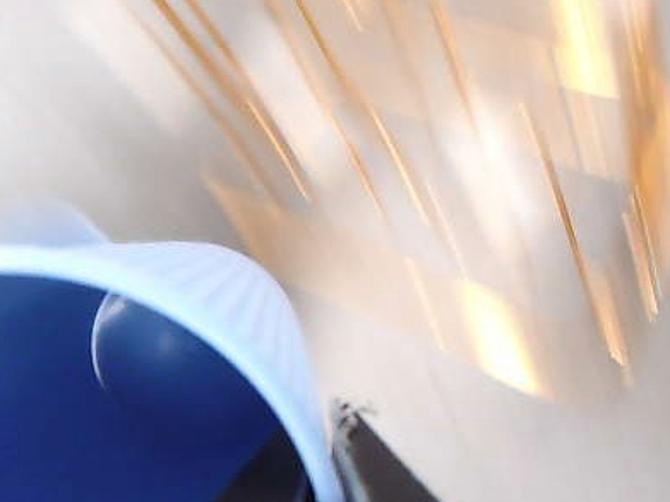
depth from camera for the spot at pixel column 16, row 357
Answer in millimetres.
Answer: 178mm
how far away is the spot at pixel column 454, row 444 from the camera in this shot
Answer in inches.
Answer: 15.0in
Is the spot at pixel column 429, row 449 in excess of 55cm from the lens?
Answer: no
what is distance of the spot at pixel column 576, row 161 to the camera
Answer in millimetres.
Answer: 413mm
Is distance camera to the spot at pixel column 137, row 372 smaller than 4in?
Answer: no
